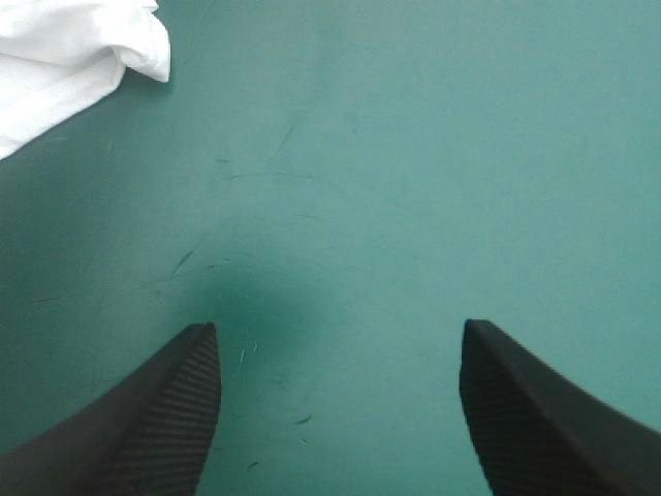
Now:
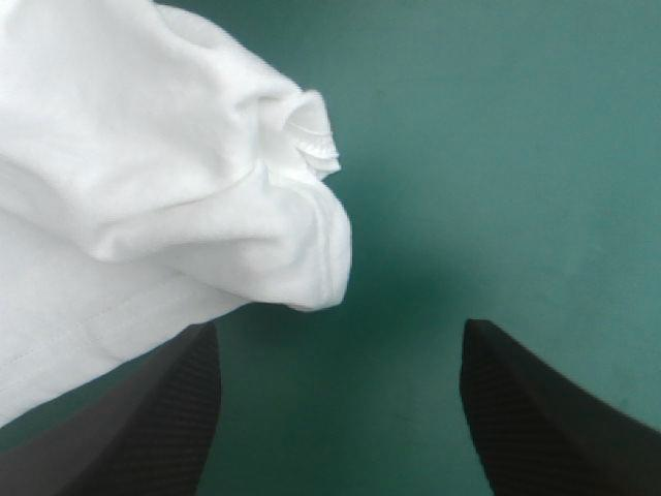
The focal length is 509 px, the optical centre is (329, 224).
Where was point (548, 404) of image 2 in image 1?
on the gripper
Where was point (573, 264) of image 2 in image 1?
[311, 51]
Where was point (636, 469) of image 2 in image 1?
on the gripper
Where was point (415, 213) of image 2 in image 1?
[211, 29]
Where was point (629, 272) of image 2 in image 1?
[343, 53]
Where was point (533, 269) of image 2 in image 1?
[288, 57]
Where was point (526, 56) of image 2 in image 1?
out of view
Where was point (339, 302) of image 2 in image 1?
[169, 83]
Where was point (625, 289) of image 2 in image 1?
[343, 63]
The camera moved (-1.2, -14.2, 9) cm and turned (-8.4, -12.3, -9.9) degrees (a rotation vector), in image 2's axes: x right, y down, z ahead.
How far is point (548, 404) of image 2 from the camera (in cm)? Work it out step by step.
In image 1: it moves with the camera, so can't triangulate
Depth by eye ≈ 8.2 cm
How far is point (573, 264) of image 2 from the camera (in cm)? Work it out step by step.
In image 1: (311, 51)
Lens distortion: small
With the camera's turn undone = (311, 51) rotated by (8.4, 12.3, 9.9) degrees = (463, -33)
Parallax in y = -33 − 264 = -297 px
Pixels from centre = -33 − 224 = -257 px
Depth = (focal length × move down − pixels from centre × move ahead) / parallax = (509 × (-14.2) − (-257) × 9) / (-297) = (-7227.8 − (-2313)) / (-297) = -4914.8 / (-297) = 16.5 cm
